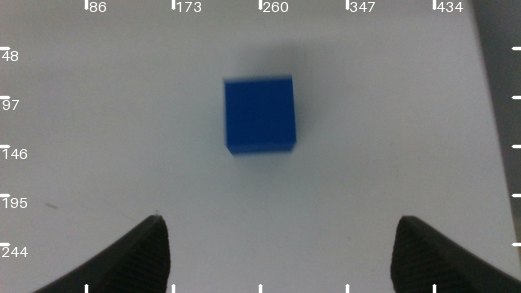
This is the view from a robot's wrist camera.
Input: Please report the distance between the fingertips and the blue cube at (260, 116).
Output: The distance from the fingertips to the blue cube at (260, 116) is 13.7 cm.
